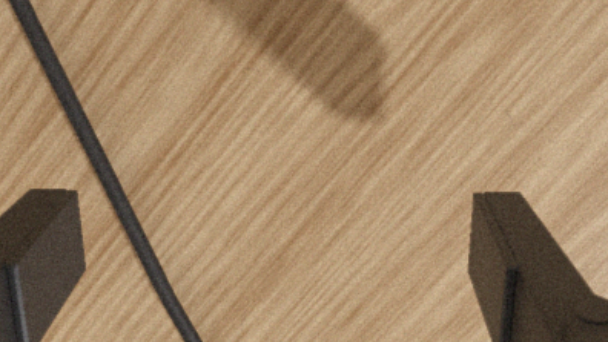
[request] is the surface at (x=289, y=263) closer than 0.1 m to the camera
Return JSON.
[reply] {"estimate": false}
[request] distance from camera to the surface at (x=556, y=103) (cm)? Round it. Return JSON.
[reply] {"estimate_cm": 16}
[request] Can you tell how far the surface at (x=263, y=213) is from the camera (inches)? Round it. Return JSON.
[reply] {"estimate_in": 7}
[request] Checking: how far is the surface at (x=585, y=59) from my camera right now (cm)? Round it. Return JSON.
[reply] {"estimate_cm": 16}
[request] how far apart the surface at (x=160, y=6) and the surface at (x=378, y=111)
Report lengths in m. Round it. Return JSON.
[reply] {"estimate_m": 0.05}
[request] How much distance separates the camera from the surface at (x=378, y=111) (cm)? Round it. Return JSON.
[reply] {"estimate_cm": 16}
